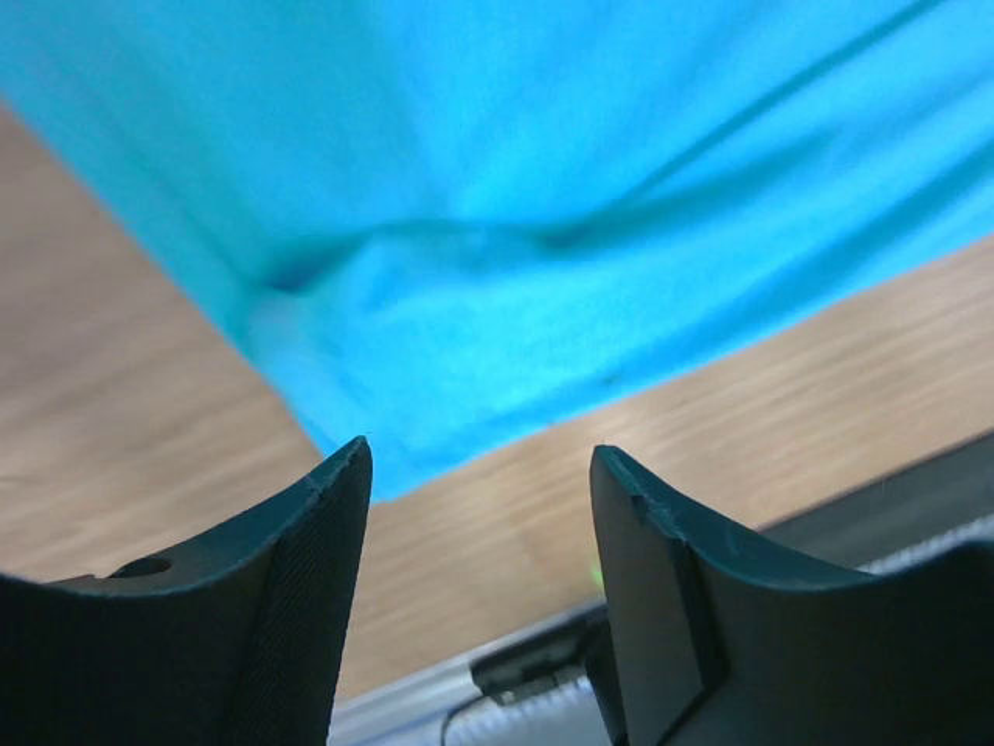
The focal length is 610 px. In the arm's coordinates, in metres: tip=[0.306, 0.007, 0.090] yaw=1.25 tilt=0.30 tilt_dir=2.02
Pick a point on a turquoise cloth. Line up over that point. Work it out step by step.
Turquoise cloth: at (468, 221)
Going straight down, the gripper lands at: (439, 302)
Gap right in the picture ~ 0.011 m
Gap up in the picture ~ 0.026 m
Picture right, in the arm's axes = (cos(yaw), sin(yaw)) = (cos(1.25), sin(1.25)) = (0.315, 0.949)
Picture up, in the arm's axes = (-sin(yaw), cos(yaw)) = (-0.949, 0.315)
Move = gap right * picture right + gap up * picture up = 0.011 * (0.315, 0.949) + 0.026 * (-0.949, 0.315) = (-0.021, 0.019) m
Goal = tip + move = (0.306, 0.007) + (-0.021, 0.019) = (0.285, 0.026) m
Length of the move = sqrt((-0.021)**2 + 0.019**2) = 0.028 m
Lined up before the move (within 0.02 m)? 0.028 >= 0.02, so no
